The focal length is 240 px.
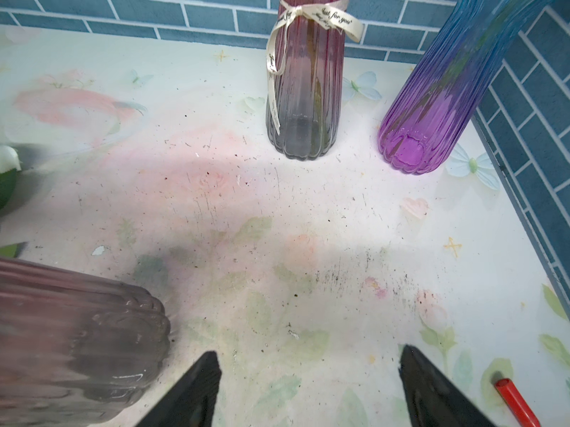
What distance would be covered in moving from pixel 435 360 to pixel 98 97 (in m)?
0.569

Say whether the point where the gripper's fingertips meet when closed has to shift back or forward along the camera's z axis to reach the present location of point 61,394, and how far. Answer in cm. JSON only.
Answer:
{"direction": "forward", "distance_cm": 5.0}

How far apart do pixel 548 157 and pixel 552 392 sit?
333 millimetres

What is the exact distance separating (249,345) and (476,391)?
234 mm

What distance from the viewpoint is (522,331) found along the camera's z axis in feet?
0.811

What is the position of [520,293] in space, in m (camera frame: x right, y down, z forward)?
(0.293, 0.093, 0.269)

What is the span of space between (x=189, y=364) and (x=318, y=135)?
11.08 inches

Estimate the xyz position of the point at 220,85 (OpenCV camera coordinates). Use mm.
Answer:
(-108, -205, 435)

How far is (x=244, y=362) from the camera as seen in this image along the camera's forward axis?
0.762 feet

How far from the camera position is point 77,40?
47.9cm

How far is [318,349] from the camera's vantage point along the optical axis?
9.35 inches

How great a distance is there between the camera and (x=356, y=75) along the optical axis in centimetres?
46.7

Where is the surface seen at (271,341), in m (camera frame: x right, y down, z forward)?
(-0.013, 0.121, 0.241)

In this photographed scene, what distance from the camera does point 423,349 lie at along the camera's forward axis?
0.238 m

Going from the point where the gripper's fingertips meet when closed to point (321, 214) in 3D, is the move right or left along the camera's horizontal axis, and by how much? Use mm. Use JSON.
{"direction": "right", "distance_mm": 42}

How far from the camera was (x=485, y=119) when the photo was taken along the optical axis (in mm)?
477

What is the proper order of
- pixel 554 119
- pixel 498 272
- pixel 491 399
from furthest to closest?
pixel 554 119 > pixel 498 272 > pixel 491 399

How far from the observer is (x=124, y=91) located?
418mm

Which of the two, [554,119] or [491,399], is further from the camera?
[554,119]

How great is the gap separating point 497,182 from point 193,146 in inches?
18.54

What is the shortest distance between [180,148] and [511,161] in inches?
22.61

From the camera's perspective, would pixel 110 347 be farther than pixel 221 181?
No

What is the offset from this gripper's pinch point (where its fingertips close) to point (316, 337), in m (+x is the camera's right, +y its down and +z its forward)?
(0.025, 0.067, 0.151)

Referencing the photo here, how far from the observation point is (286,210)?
12.45 inches

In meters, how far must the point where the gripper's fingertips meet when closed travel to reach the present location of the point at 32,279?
0.148

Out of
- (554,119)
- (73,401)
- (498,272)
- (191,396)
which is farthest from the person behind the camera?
(554,119)

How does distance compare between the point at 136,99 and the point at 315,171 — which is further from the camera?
the point at 136,99
